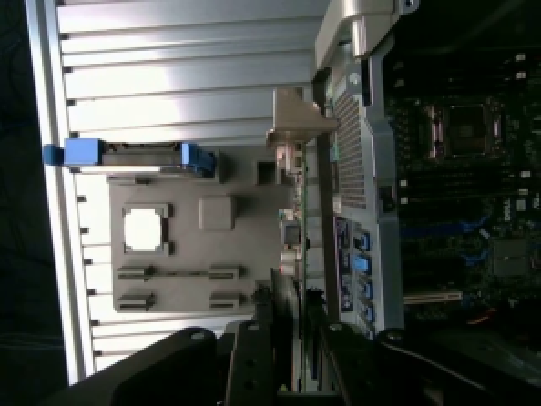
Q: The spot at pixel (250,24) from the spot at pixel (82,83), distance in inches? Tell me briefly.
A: Approximately 8.7 inches.
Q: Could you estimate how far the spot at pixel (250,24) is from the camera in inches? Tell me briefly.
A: 16.0 inches, roughly.
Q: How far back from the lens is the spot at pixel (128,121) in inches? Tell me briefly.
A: Somewhere near 16.2 inches.
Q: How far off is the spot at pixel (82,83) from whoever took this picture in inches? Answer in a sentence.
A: It's about 16.2 inches away.
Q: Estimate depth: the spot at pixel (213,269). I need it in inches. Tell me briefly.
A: Roughly 15.7 inches from the viewpoint.
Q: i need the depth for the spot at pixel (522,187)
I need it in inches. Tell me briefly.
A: About 15.6 inches.
